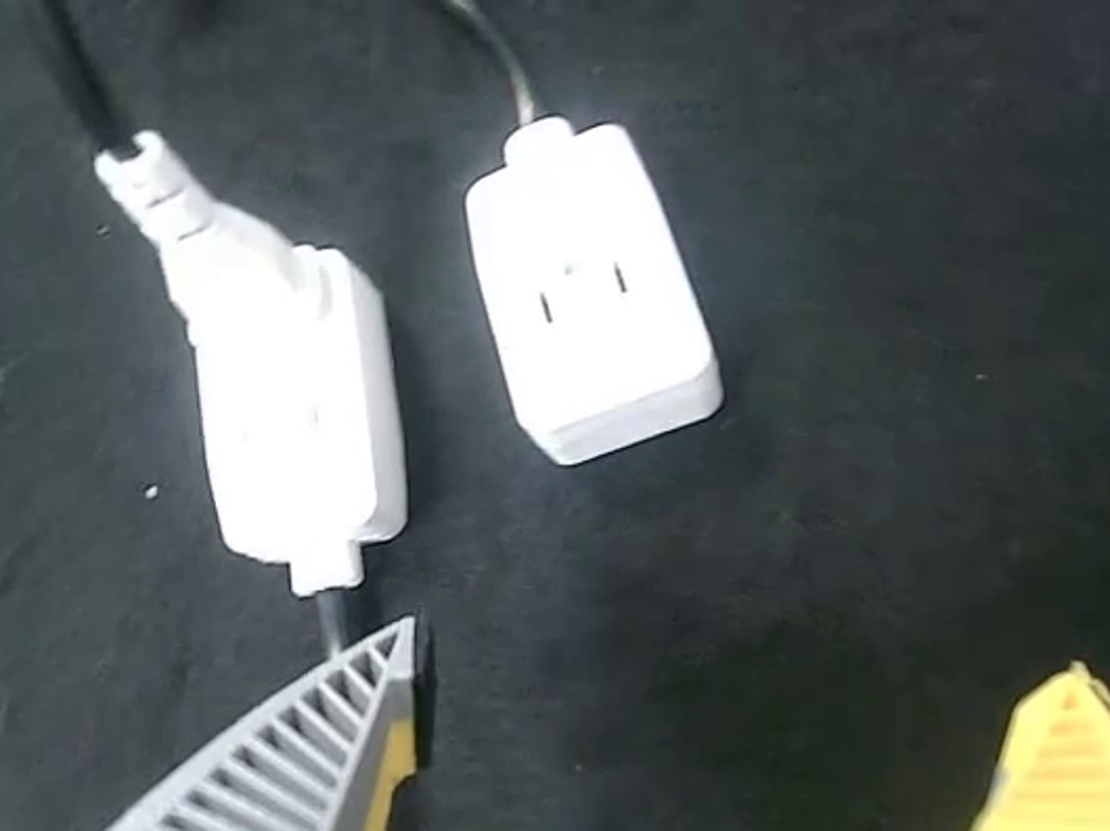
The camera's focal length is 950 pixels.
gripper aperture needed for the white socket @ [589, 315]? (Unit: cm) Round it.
~3cm
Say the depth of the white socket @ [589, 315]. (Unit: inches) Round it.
~6in
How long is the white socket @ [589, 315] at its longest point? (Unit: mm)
~56mm
